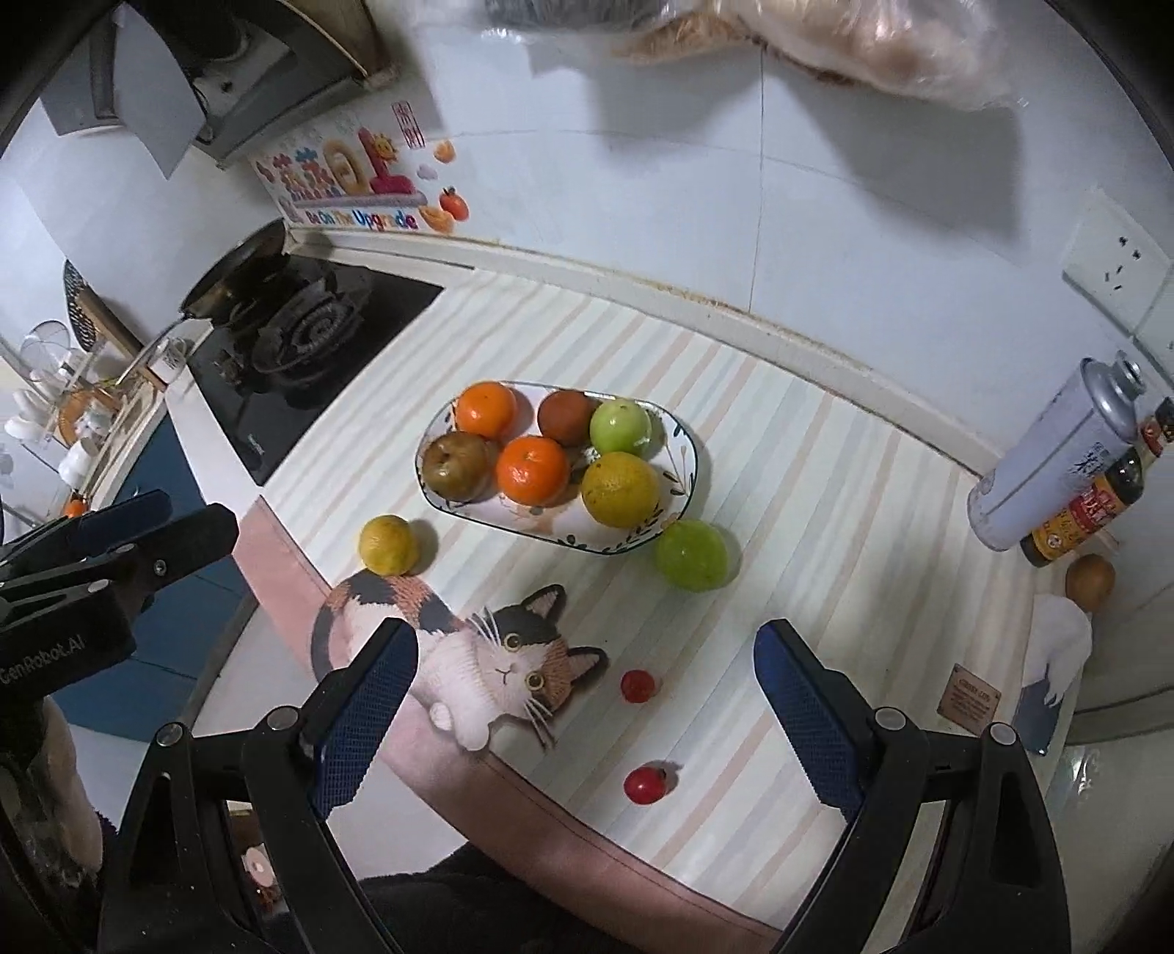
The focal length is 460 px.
Q: I'd like to know the width of the green apple. Measure in inches. Return JSON.
A: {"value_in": 2.2}
Q: Which is the far one, the oval patterned plate or the green apple? Return JSON.
A: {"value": "oval patterned plate"}
Q: What's the z-distance of the yellow citrus from the camera in inches? Return JSON.
A: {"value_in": 14.8}
